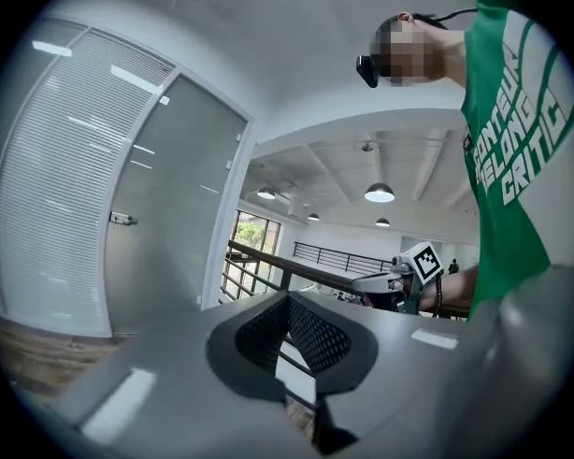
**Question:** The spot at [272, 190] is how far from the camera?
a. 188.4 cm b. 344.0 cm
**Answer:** b

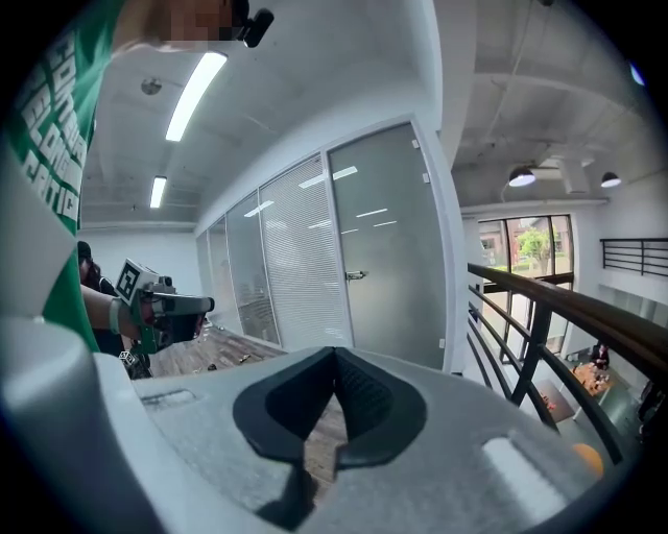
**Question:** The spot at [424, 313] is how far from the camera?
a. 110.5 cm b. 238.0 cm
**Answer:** a

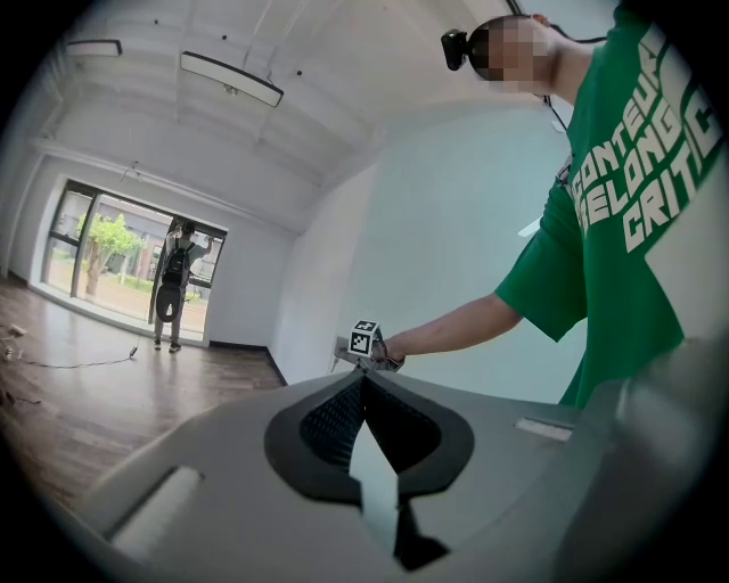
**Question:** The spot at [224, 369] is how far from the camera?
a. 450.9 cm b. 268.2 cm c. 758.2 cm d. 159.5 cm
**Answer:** d

